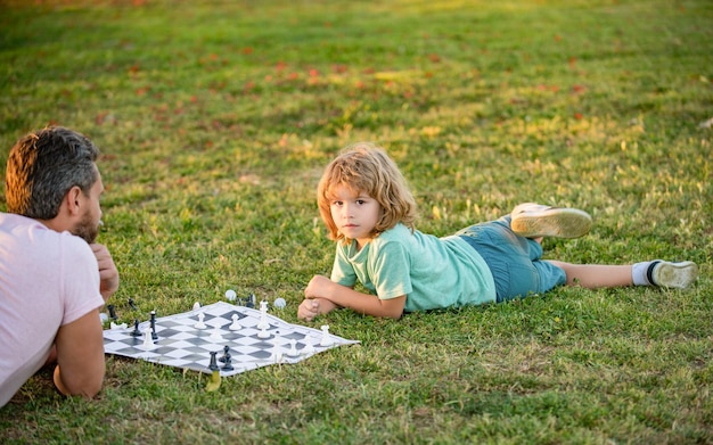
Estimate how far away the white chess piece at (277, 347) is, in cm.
506.6
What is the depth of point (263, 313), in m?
5.674
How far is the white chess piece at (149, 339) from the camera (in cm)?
525.8
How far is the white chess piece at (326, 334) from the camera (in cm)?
531.4
